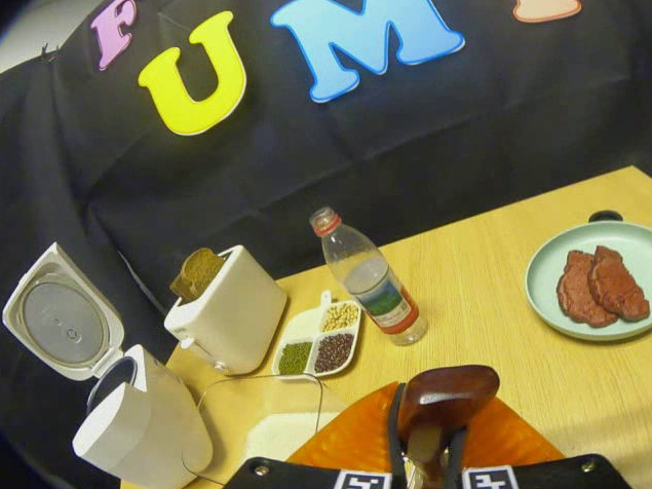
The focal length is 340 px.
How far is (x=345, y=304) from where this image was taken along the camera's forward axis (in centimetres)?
55.1

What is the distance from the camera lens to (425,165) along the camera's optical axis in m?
0.64

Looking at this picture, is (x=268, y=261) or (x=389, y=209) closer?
(x=389, y=209)

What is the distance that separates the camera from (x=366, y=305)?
383 millimetres

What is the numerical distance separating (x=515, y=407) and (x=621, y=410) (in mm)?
108

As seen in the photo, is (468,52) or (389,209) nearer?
(468,52)

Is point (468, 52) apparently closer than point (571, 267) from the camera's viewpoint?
No

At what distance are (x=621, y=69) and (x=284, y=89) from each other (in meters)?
0.71

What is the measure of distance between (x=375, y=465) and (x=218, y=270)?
0.56 m

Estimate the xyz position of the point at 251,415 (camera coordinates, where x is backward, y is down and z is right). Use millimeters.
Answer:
(-430, 283, -132)

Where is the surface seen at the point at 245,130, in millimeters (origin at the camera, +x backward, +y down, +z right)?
(-712, -288, -199)

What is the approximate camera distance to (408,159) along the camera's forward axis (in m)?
0.64

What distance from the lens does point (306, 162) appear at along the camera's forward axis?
71.1 cm

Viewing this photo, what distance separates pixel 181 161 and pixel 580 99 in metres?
0.94

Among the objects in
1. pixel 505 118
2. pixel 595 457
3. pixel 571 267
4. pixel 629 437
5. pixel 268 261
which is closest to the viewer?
pixel 595 457

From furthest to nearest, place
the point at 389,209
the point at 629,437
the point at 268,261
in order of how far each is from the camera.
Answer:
the point at 268,261, the point at 389,209, the point at 629,437

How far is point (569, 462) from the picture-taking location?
0.05 m

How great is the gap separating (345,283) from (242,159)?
20.34 inches

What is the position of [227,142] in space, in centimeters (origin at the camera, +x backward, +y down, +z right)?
(-73.8, -26.7, -25.0)

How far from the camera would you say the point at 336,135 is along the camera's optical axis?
659mm

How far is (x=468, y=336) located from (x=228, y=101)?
0.73 meters

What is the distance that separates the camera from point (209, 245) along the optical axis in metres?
0.91

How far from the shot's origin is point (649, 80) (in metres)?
0.34
